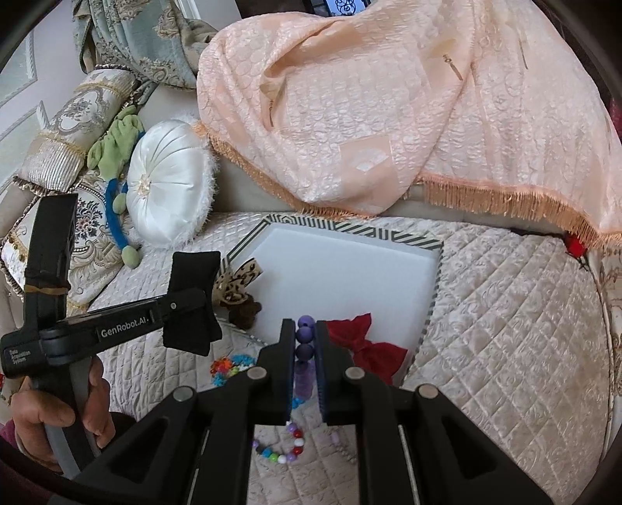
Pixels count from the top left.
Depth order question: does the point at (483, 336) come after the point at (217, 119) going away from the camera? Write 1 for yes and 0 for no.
0
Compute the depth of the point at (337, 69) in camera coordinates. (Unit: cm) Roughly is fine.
34
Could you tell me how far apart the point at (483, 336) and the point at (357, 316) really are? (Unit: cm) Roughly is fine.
17
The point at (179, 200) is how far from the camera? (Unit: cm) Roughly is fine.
50
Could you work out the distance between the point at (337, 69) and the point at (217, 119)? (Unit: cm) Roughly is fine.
30
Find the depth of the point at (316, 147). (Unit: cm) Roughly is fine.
41
